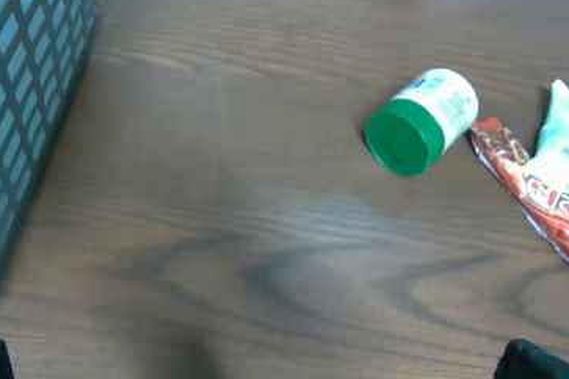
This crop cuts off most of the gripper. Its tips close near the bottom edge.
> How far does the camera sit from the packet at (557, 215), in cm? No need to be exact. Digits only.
44
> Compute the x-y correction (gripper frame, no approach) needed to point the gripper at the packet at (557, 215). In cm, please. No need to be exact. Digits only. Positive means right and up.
[27, -14]
